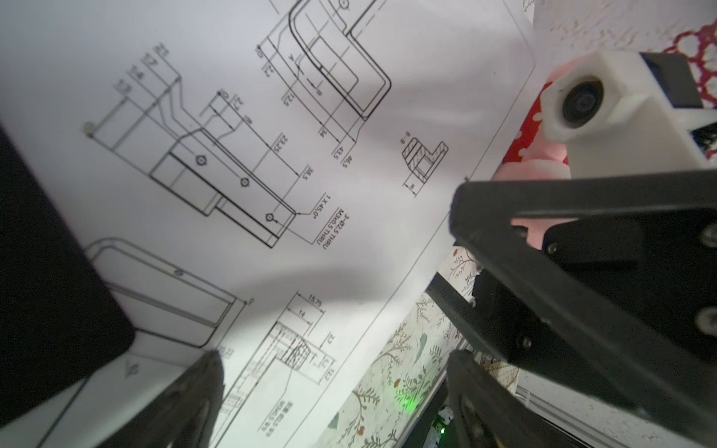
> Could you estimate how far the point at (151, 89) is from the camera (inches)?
2.7 in
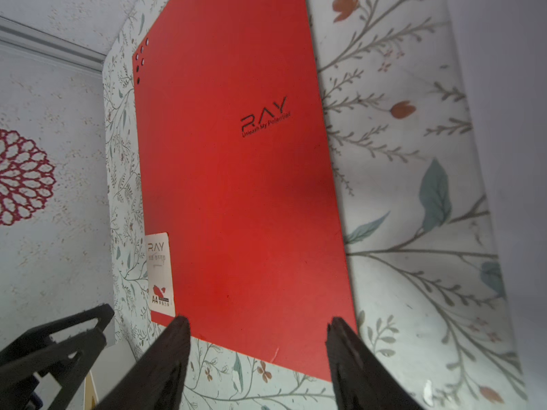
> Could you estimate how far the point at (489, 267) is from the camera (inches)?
3.6 in
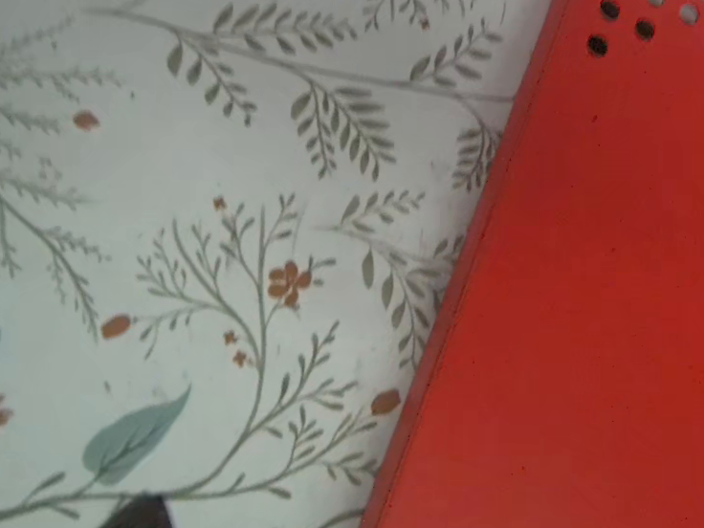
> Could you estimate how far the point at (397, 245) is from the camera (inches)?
8.8 in
